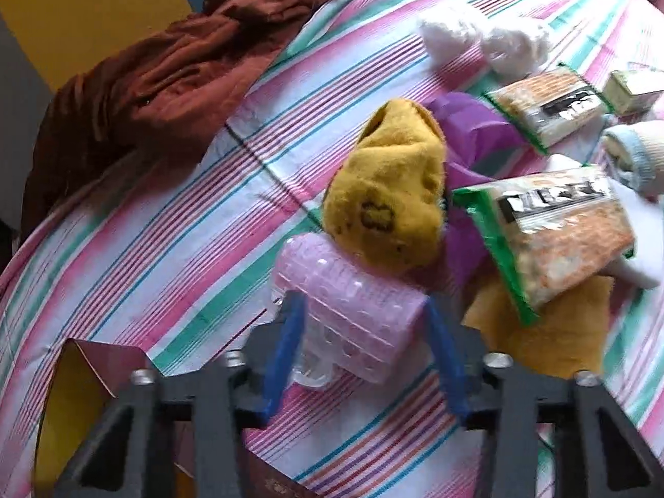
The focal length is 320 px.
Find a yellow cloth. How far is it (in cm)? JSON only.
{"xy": [381, 207], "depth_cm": 12.0}
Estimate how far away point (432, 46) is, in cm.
21.0
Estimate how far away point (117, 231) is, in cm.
18.1
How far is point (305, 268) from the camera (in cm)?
12.6
